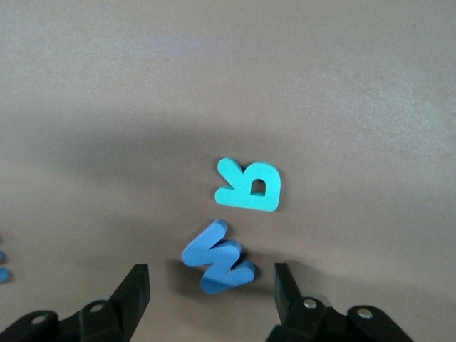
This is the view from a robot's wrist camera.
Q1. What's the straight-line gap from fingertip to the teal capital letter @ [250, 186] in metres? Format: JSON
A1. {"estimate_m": 0.059}

